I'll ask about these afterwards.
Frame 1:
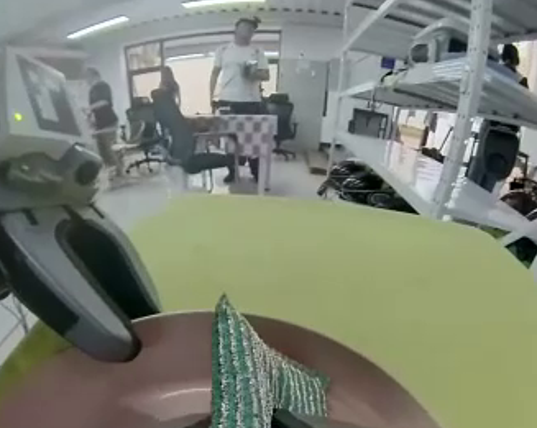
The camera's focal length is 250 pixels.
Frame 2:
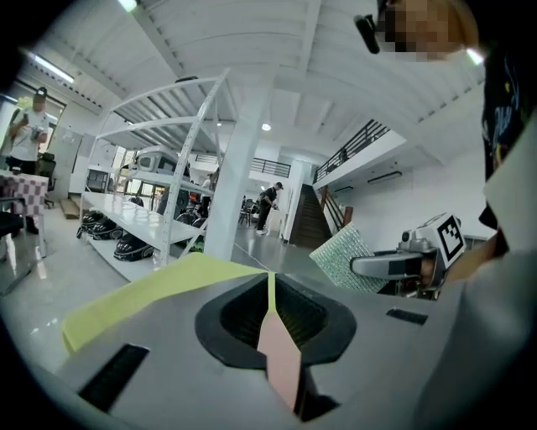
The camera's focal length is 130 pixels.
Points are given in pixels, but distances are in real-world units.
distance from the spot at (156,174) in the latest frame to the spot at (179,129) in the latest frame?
~46.3 centimeters
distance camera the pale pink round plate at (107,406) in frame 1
~10.2 centimeters
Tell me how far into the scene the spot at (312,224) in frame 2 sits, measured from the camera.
~390.8 centimeters
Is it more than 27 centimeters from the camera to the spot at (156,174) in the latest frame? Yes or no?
yes
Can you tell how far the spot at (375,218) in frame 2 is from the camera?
~321.3 centimeters
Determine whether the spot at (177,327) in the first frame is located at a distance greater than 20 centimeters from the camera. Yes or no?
no
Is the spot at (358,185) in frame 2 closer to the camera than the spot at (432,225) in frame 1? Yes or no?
no
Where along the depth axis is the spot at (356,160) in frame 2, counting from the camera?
~295.9 centimeters
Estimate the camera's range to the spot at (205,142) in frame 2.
~100.6 centimeters
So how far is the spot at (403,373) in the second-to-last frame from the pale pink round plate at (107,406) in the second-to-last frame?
~21.3 centimeters
